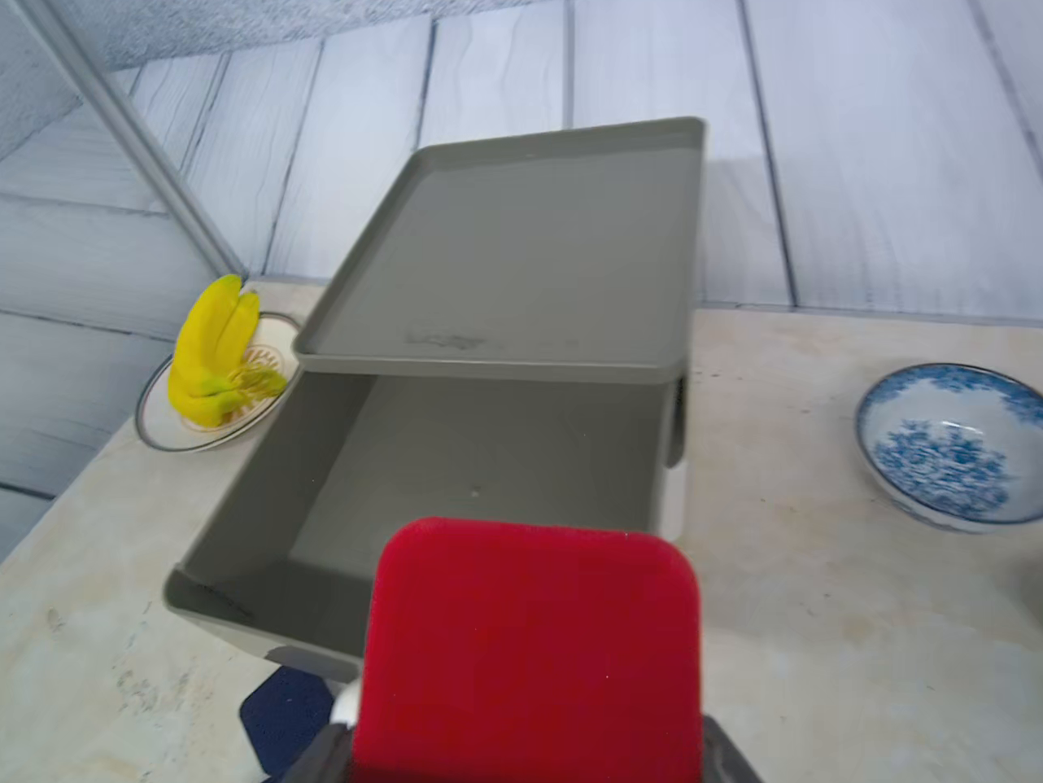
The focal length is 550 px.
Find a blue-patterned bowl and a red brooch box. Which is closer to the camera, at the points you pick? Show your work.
Blue-patterned bowl: pixel (971, 447), depth ≈ 37.8 cm
Red brooch box: pixel (531, 658), depth ≈ 7.9 cm
Depths: 7.9 < 37.8
Answer: red brooch box
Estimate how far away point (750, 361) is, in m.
0.484
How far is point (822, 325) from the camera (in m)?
0.492
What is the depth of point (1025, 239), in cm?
42.5
